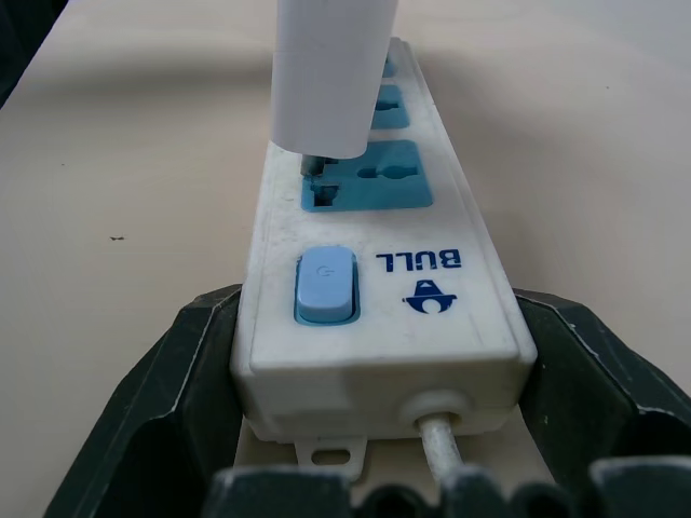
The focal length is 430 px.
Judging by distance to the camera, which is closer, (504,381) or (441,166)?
(504,381)

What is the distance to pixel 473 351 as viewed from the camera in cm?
7.2

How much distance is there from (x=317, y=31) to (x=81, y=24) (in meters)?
0.29

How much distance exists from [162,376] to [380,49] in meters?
0.07

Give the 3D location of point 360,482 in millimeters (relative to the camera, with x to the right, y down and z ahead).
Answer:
(4, 49, 91)

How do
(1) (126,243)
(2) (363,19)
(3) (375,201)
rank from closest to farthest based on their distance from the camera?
(2) (363,19), (3) (375,201), (1) (126,243)

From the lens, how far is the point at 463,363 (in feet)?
0.24

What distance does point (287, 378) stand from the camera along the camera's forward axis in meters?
0.07

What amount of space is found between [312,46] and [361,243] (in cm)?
3.9

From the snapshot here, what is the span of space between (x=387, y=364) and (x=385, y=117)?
0.275ft

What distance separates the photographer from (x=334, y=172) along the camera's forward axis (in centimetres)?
10.7

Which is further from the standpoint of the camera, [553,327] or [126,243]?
[126,243]

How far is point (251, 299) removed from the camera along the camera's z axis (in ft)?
0.27

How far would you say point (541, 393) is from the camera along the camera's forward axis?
0.245 ft

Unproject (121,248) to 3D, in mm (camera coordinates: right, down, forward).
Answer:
(-71, -3, 137)

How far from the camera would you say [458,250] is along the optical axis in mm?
88

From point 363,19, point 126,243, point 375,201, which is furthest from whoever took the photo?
point 126,243

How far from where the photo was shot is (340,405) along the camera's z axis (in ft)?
0.26

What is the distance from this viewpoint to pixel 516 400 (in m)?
0.08

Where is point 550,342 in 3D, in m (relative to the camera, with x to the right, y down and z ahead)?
(0.036, 0.015, 0.073)

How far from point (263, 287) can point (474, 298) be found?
0.132ft

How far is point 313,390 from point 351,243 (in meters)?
0.03
